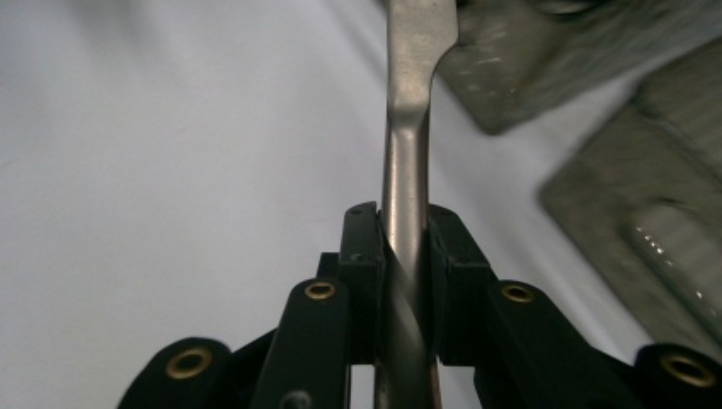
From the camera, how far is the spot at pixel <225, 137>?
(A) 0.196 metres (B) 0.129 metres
(A) 0.196 metres

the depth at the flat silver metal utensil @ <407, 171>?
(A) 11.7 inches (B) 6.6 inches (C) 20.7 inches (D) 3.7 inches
(D) 3.7 inches

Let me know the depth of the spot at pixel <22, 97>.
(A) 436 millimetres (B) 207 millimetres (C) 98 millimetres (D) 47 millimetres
(B) 207 millimetres

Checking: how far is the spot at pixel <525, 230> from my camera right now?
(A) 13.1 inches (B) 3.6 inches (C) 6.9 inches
(C) 6.9 inches

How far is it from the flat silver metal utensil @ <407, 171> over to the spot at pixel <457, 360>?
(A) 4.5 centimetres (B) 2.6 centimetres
(A) 4.5 centimetres

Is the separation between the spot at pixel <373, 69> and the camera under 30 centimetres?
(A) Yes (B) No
(A) Yes

